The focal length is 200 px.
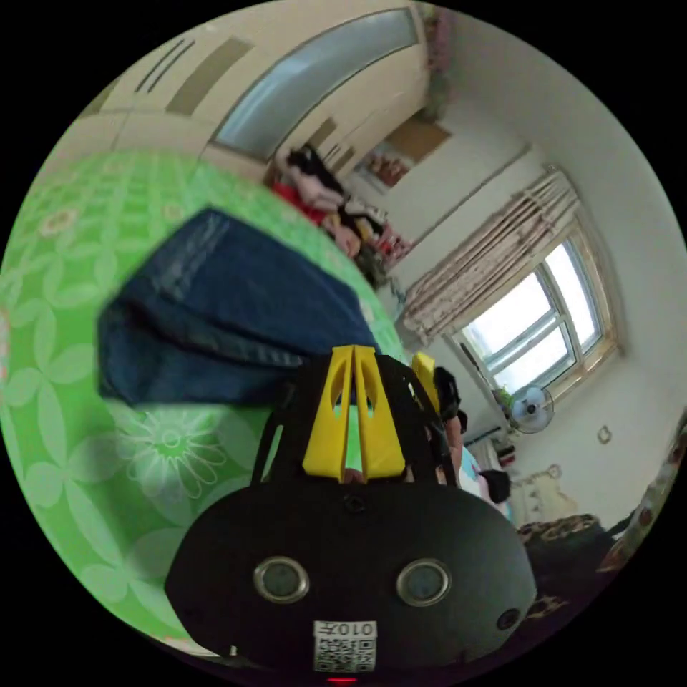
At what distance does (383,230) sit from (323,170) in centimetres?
109.7

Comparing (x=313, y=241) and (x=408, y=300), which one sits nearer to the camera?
(x=313, y=241)

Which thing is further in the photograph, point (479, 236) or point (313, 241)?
point (479, 236)

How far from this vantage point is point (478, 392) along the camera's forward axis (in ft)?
8.51

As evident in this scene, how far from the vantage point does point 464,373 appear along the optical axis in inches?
102.98

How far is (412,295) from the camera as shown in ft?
7.98

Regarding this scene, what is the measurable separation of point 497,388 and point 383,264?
2.48 meters

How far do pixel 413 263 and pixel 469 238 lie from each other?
2.649ft

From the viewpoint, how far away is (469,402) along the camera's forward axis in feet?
8.85

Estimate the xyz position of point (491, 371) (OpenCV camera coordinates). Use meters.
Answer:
(2.237, 0.304, 2.615)

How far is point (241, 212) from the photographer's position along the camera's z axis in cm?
52.4

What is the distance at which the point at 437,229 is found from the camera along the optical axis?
2.15 metres

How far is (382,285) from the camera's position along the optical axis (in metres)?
2.35

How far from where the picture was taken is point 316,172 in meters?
1.29

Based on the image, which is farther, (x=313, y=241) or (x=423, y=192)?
(x=423, y=192)

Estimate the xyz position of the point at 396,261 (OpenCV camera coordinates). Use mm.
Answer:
(670, -1195, 2485)

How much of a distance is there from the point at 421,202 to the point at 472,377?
2.52 meters
